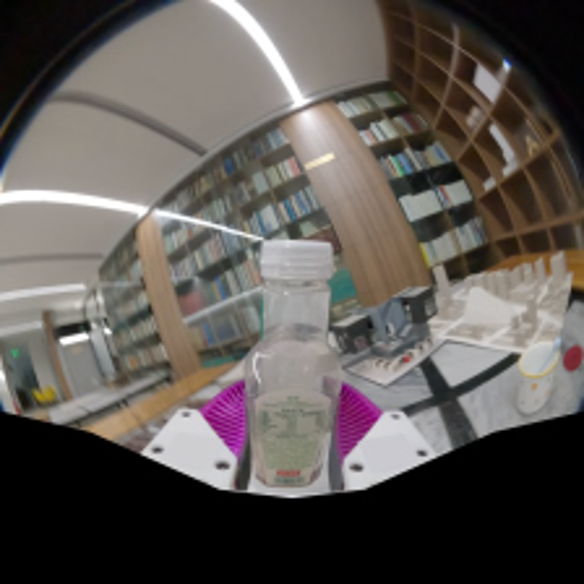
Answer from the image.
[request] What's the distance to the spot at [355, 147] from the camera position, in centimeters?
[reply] Somewhere near 209.2 centimeters.
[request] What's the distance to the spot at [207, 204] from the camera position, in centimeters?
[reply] Somewhere near 271.9 centimeters.
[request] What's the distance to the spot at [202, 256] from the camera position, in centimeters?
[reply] Somewhere near 278.4 centimeters.
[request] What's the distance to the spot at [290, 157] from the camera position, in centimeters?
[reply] Somewhere near 240.3 centimeters.
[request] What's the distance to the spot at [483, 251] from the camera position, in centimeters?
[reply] Somewhere near 203.8 centimeters.
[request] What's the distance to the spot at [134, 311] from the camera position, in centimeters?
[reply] Somewhere near 344.9 centimeters.
